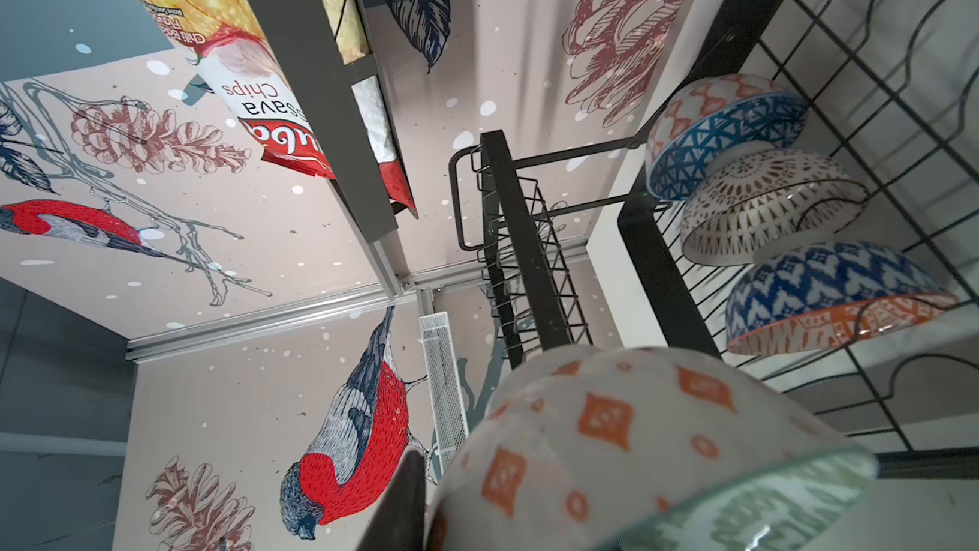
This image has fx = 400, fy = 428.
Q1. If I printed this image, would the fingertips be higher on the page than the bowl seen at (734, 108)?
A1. No.

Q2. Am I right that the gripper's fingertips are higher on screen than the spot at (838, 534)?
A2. Yes.

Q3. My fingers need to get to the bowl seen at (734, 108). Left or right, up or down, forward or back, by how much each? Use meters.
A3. Right by 0.173 m, then up by 0.040 m, then forward by 0.223 m.

